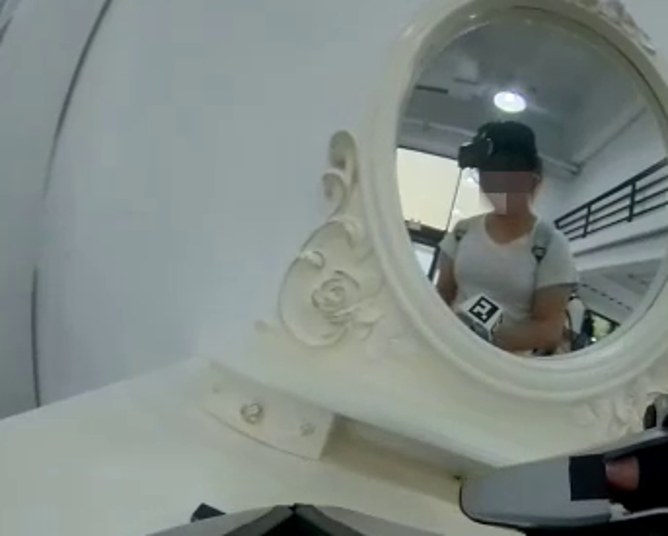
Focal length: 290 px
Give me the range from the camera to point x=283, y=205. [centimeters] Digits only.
45.5
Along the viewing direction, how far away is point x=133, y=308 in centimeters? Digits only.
53.0
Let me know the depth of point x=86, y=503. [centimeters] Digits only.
12.6
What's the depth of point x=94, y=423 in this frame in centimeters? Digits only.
21.9
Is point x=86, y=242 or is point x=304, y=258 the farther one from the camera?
point x=86, y=242
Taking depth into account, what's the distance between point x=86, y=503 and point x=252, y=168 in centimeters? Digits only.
49.2
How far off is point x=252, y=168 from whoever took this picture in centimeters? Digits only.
48.3
